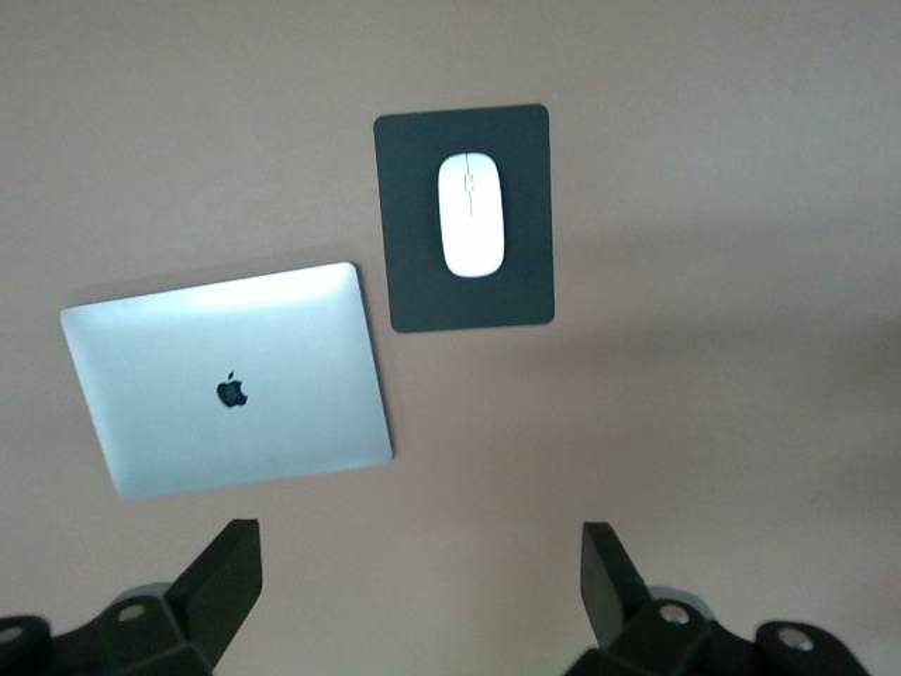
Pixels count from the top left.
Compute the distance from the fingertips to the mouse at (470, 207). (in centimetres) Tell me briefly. roughly 39.1 cm
